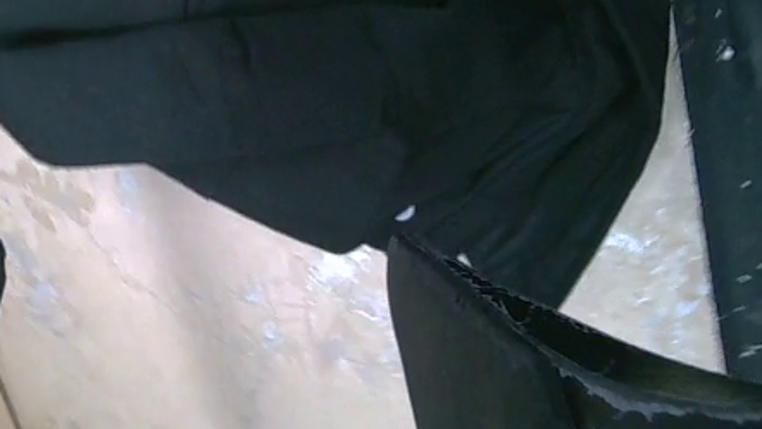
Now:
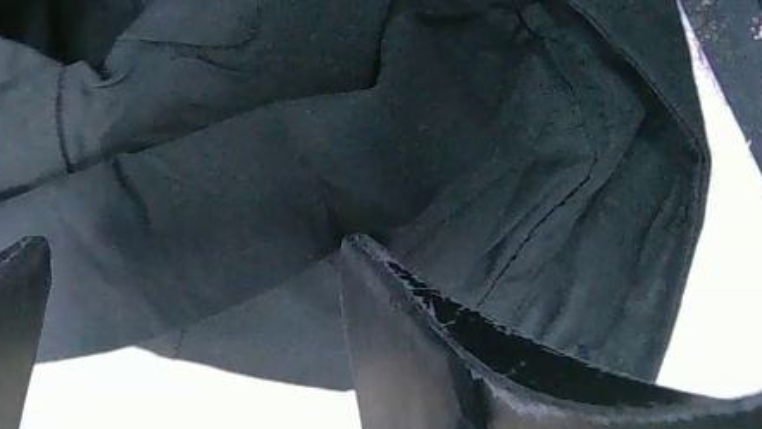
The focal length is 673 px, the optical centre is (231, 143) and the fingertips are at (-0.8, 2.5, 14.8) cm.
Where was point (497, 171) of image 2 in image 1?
[506, 102]
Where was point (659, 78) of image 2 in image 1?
[642, 65]
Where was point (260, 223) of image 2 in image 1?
[331, 94]
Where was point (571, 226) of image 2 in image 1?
[543, 164]
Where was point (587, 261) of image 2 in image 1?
[548, 194]
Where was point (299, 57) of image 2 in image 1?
out of view
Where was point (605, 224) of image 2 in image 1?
[570, 168]
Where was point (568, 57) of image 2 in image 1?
[579, 33]
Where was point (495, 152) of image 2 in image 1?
[510, 86]
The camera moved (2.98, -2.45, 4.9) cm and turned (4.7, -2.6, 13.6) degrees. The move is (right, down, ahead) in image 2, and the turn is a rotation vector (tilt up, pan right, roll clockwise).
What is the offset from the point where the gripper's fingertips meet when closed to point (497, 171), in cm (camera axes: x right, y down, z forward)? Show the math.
In image 1: (506, 102)
Lens distortion: small
With the camera's turn undone = (506, 102) rotated by (-4.7, 2.6, -13.6) degrees = (529, 88)
Disparity in y = 88 - 171 = -83 px
Pixels from centre = 88 - 143 = -55 px
Depth = (focal length * move down - pixels from centre * move ahead) / disparity = (673 * (-2.45) - (-55) * 4.9) / (-83) = (-1648.85 - (-269.5)) / (-83) = -1379.35 / (-83) = 16.6 cm
Right of the camera = (x - centre x) * depth / focal length = (497 - 231) * 16.6 / 673 = 6.6 cm
Down from the camera = (y - centre y) * depth / focal length = (171 - 143) * 16.6 / 673 = 0.7 cm
From the fingertips = (right, down, depth) - fingertips = (6.6, 0.7, 16.6) - (-0.8, 2.5, 14.8) = (7.4, -1.8, 1.8) cm
Between the fingers? no
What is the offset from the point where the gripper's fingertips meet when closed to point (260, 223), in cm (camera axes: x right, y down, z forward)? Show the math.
In image 1: (331, 94)
Lens distortion: small
With the camera's turn undone = (331, 94) rotated by (-4.7, 2.6, -13.6) degrees = (354, 123)
Disparity in y = 123 - 223 = -100 px
Pixels from centre = 123 - 143 = -20 px
Depth = (focal length * move down - pixels from centre * move ahead) / disparity = (673 * (-2.45) - (-20) * 4.9) / (-100) = (-1648.85 - (-98)) / (-100) = -1550.85 / (-100) = 15.5 cm
Right of the camera = (x - centre x) * depth / focal length = (260 - 231) * 15.5 / 673 = 0.7 cm
Down from the camera = (y - centre y) * depth / focal length = (223 - 143) * 15.5 / 673 = 1.8 cm
From the fingertips = (right, down, depth) - fingertips = (0.7, 1.8, 15.5) - (-0.8, 2.5, 14.8) = (1.5, -0.7, 0.7) cm
Between the fingers? maybe
